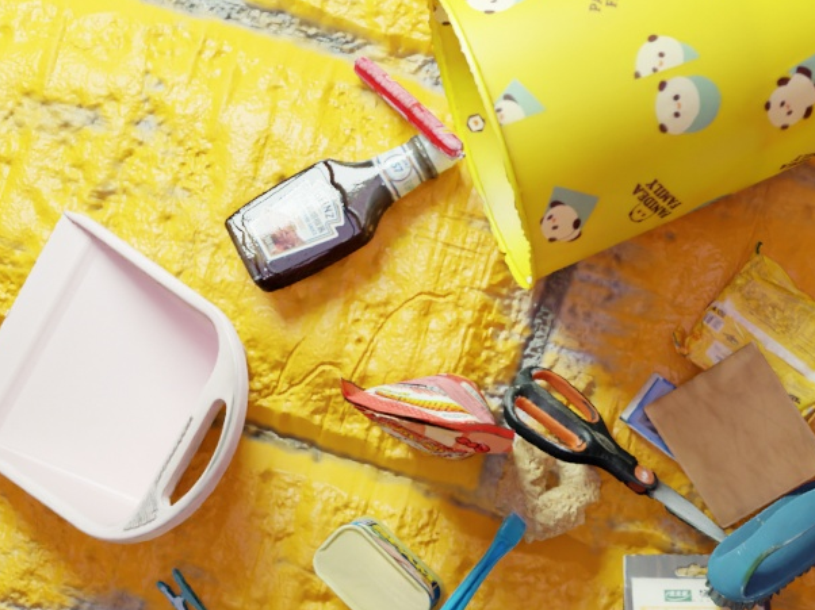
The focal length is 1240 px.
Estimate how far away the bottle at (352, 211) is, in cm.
102.2
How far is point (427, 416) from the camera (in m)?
0.890
